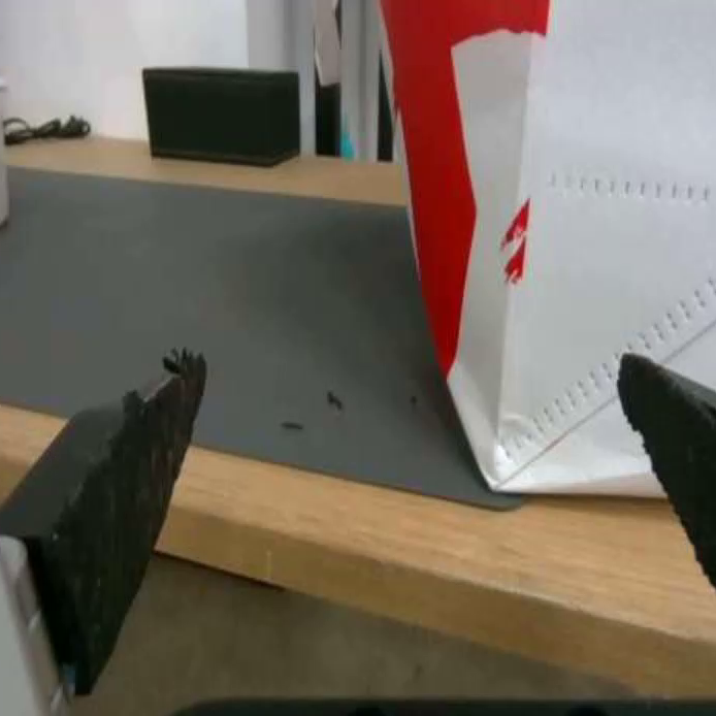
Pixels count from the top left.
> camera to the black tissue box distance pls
Estimated at 72.5 cm.
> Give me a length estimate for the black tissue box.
Somewhere around 22.5 cm.
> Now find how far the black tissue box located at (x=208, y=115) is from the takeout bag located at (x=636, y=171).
That's roughly 67.7 cm.
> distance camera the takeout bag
Roughly 18.3 cm from the viewpoint.
